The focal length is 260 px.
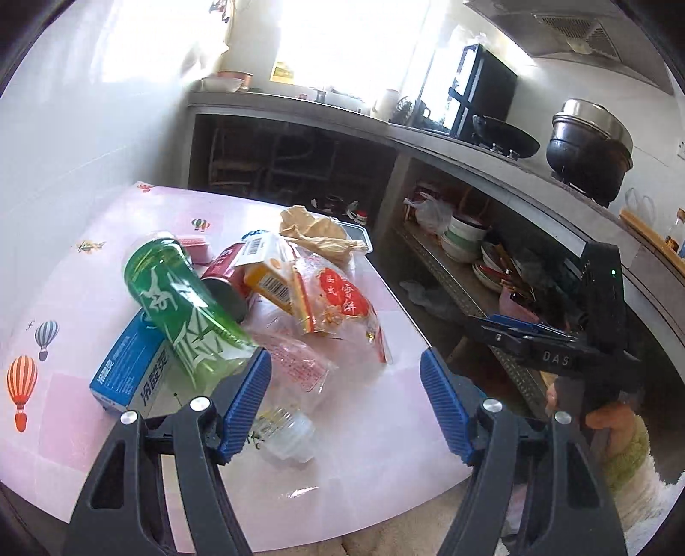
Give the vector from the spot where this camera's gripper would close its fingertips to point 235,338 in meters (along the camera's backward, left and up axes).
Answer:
(-0.043, 0.075, -0.001)

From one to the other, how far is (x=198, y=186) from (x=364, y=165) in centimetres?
96.2

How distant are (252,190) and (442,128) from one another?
1.294 m

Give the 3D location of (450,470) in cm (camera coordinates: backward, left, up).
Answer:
(-19.2, -10.3, -17.4)

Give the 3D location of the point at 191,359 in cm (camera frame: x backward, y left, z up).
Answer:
(-15.7, 10.4, -4.9)

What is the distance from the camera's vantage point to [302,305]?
0.743 ft

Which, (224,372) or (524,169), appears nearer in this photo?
(224,372)

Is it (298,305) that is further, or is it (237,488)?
(298,305)

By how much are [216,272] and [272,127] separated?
1.155m

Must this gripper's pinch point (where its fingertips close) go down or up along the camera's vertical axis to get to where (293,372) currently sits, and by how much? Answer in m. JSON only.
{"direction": "down", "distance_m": 0.037}

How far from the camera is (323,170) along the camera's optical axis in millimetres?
1409

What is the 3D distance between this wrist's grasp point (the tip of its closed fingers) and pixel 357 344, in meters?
0.181

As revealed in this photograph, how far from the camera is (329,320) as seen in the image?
0.792 ft

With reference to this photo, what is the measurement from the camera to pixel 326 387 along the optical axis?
24.7 cm

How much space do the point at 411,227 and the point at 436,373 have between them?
1.067 m

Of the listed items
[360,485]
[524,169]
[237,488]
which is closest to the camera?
[237,488]

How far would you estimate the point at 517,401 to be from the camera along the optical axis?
653 mm

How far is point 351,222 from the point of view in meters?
1.177

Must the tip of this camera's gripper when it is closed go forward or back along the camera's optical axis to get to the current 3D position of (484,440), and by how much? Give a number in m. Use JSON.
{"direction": "back", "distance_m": 0.068}

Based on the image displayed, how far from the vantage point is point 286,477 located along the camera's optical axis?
0.162 metres

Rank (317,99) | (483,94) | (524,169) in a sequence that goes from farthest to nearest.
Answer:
(317,99) > (483,94) > (524,169)

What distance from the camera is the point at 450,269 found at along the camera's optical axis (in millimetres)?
849

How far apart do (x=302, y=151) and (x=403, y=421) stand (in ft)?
4.731

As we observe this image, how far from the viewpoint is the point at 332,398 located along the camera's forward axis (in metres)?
0.238

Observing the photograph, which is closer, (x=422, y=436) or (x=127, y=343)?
(x=127, y=343)

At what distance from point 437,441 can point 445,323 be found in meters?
1.058

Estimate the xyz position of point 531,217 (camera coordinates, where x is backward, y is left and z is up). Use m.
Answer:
(-0.489, -0.446, 0.168)
